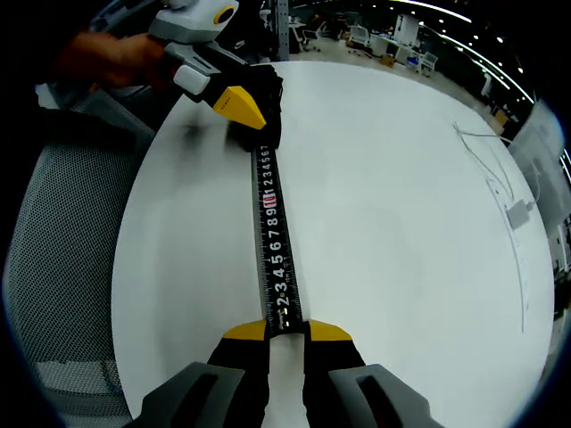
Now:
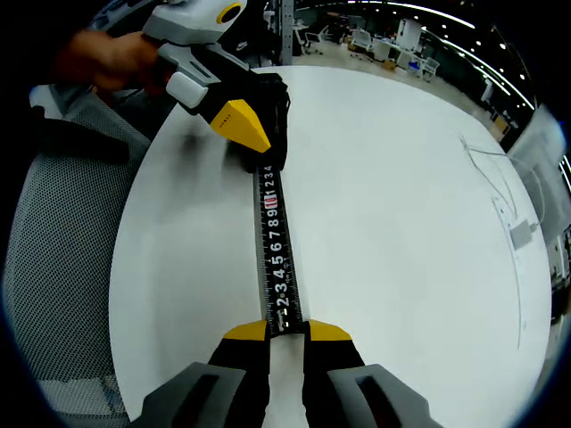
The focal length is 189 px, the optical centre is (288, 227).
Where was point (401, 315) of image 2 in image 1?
[395, 283]
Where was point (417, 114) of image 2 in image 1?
[411, 104]
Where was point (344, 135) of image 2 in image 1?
[337, 121]
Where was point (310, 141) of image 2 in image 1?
[304, 126]
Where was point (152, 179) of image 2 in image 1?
[157, 164]
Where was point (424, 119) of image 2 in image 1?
[418, 108]
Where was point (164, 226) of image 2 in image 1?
[168, 203]
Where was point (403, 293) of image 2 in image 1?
[396, 262]
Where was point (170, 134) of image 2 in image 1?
[175, 124]
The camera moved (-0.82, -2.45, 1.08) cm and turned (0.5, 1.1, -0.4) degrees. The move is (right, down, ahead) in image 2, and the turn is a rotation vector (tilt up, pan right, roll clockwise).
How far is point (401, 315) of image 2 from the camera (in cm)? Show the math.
Same point in image 1: (395, 283)
Lens distortion: too large to triangulate
Depth ≈ 12.3 cm
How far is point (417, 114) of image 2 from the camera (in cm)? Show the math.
Same point in image 1: (411, 104)
Lens distortion: too large to triangulate
Depth ≈ 27.0 cm
